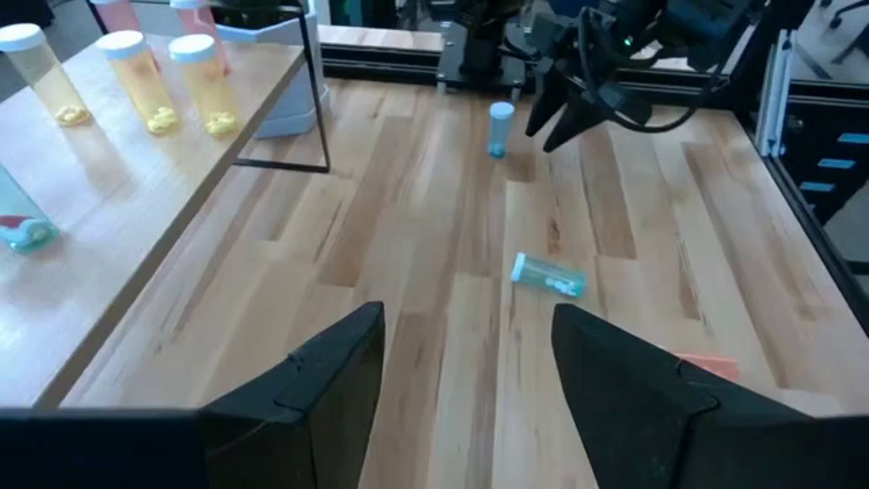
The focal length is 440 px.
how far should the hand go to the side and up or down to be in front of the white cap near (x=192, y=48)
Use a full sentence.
To center the white cap near (x=192, y=48) on the tool axis, the gripper moves 6.4 inches left and 3.1 inches up.

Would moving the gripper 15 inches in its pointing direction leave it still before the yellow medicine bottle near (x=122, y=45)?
no

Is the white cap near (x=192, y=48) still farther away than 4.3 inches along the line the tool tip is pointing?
yes

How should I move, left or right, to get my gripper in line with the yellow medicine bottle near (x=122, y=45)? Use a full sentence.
To line up with the yellow medicine bottle near (x=122, y=45), the gripper must shift left.

